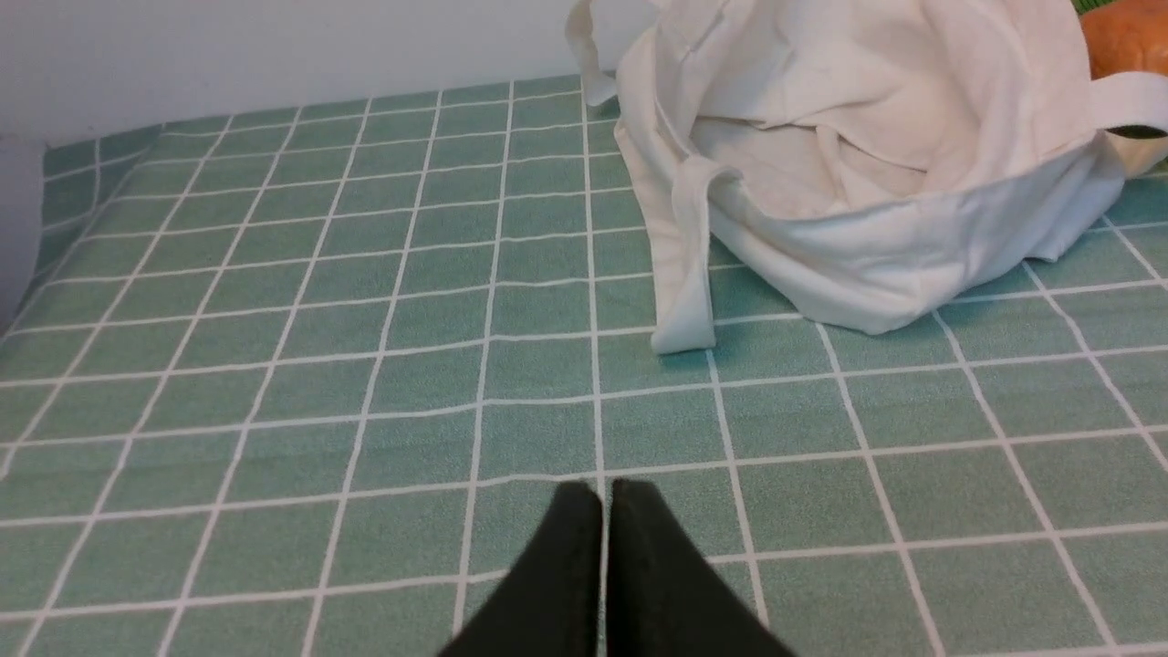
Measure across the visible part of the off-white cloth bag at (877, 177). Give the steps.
Actual size ≈ 23.4 cm
Endpoints: (630, 177), (1131, 177)
Size in pixels = 1131 − 630 = 501 px
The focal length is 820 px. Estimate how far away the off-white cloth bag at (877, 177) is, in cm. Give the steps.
Distance = focal length × actual size / size in pixels = 820 × 23.4 / 501 = 38.3 cm
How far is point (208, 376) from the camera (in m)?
0.36
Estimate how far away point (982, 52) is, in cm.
37.3
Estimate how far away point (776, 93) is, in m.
0.47
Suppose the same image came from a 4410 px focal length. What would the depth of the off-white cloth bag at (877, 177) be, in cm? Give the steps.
Distance = focal length × actual size / size in pixels = 4410 × 23.4 / 501 = 206.0 cm
